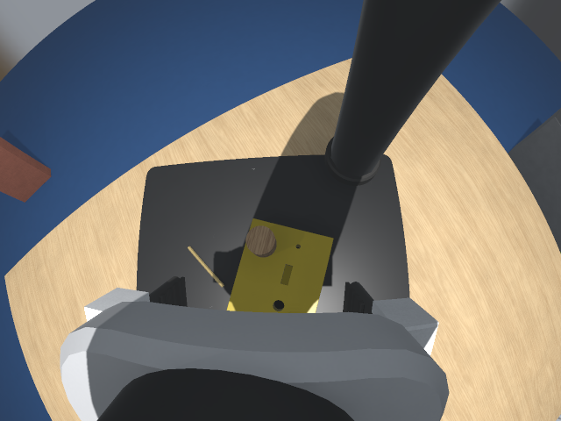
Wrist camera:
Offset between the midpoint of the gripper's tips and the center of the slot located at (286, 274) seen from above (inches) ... 0.9in
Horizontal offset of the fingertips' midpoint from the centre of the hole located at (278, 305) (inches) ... 0.7in
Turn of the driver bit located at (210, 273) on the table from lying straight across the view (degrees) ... 45 deg
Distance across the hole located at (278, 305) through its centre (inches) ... 0.6in
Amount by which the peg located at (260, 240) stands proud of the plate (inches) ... 1.3in
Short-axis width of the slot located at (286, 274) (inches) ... 0.4in
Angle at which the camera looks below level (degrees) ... 73 deg
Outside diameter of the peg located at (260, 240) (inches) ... 1.4in
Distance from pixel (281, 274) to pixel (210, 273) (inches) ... 4.2in
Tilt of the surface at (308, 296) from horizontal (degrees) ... 0 deg
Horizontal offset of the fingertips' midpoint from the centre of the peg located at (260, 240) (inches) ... 2.6in
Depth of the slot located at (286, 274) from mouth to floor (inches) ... 0.5in
